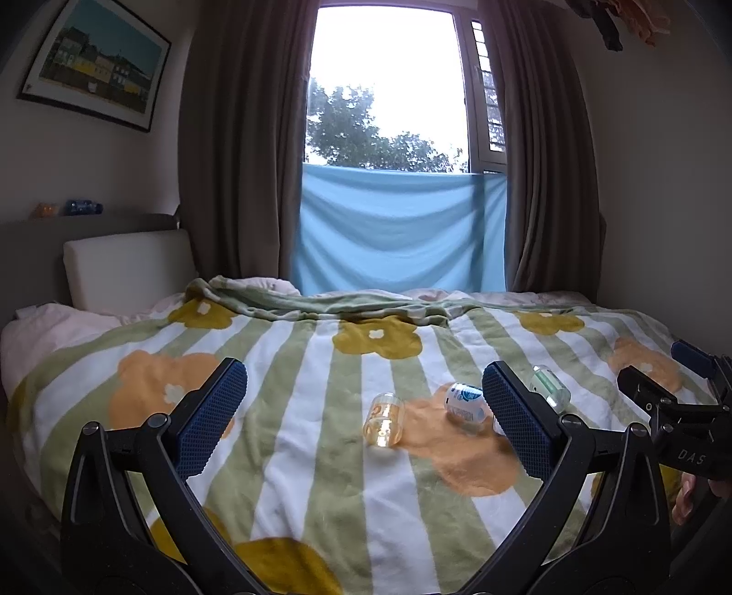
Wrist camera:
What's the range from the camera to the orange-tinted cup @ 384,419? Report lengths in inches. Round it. 15
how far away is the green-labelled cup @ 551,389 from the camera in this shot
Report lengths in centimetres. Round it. 40
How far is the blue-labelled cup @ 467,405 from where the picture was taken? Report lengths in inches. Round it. 17
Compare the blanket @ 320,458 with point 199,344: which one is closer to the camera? blanket @ 320,458
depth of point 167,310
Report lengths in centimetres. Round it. 71
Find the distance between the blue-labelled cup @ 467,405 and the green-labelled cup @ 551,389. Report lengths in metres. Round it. 0.17
